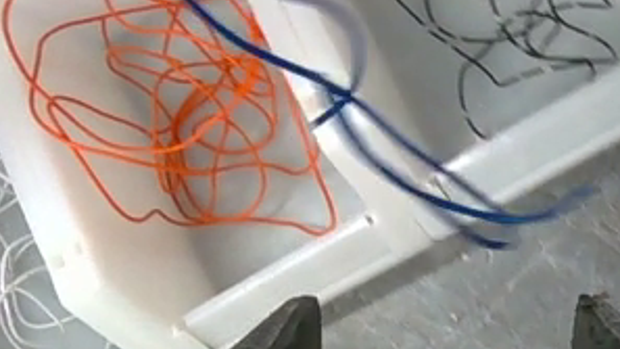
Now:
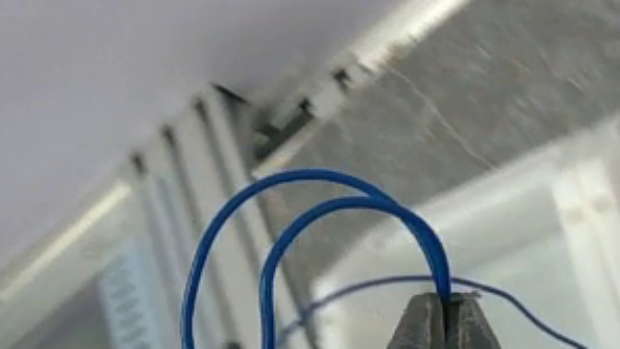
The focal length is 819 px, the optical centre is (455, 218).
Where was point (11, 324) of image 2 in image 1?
out of view
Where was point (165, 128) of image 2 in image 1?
out of view
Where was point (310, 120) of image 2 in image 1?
out of view
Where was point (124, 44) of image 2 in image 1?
out of view
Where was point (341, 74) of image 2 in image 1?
out of view
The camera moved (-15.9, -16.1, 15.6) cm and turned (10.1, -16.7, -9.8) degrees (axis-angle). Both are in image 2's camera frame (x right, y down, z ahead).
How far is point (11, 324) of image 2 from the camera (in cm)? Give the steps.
Match in image 1: out of view, so can't triangulate
Depth ≈ 55.9 cm
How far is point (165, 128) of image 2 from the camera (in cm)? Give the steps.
Match in image 1: out of view, so can't triangulate
Depth ≈ 53.6 cm
